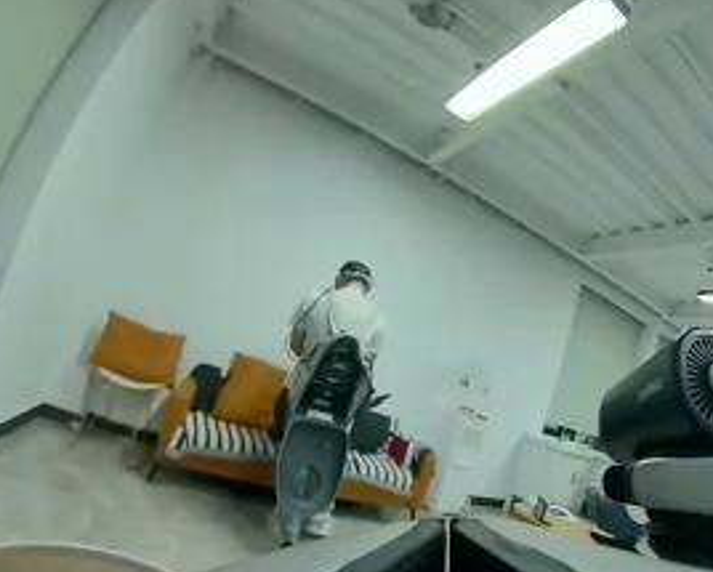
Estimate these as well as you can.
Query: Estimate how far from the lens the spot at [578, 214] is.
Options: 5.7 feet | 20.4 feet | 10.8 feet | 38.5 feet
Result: 10.8 feet
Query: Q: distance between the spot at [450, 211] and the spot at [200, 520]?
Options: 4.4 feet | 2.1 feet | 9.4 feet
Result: 9.4 feet
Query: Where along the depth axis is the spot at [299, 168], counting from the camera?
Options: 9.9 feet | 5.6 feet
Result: 9.9 feet
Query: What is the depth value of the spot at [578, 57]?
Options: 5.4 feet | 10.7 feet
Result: 5.4 feet
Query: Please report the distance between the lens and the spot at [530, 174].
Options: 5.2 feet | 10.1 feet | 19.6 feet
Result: 10.1 feet
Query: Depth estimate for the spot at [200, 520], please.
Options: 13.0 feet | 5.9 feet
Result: 5.9 feet
